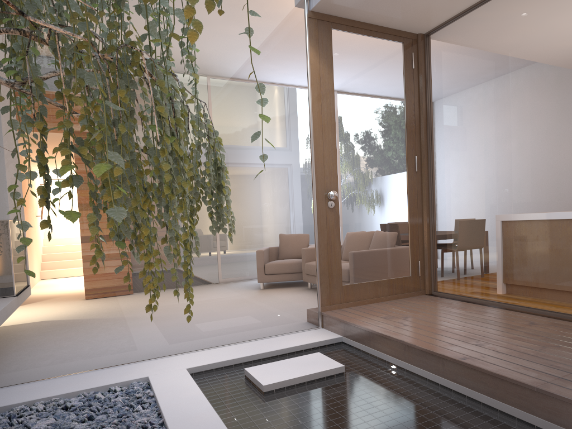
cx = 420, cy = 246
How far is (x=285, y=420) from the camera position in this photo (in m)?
2.27

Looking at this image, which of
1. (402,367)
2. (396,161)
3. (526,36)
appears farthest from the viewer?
(396,161)

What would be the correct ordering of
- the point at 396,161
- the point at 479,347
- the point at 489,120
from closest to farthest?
the point at 479,347 → the point at 489,120 → the point at 396,161

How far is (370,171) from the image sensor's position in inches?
164

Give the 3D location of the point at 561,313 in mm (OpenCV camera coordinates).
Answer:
(1017, 471, 3314)

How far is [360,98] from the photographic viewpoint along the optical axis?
409 cm

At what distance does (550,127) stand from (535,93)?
29 cm

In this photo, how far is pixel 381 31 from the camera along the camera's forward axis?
13.7 feet

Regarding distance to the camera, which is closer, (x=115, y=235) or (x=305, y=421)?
(x=115, y=235)

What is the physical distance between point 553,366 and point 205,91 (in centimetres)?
300

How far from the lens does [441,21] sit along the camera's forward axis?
163 inches

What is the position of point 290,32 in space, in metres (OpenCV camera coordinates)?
(-1.05, -1.69, 3.72)

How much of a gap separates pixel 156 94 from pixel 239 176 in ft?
8.51

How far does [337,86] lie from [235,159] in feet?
3.52

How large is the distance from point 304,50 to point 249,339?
2.33 m

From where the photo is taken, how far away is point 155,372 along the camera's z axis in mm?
2967

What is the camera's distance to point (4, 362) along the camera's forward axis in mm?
2805

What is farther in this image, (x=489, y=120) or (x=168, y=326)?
(x=489, y=120)

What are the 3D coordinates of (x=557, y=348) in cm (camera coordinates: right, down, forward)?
(77, 56, 257)

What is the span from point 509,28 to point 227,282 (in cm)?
283

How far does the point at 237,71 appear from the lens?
3501mm

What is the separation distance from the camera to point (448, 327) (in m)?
3.20

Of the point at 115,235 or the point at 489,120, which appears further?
the point at 489,120
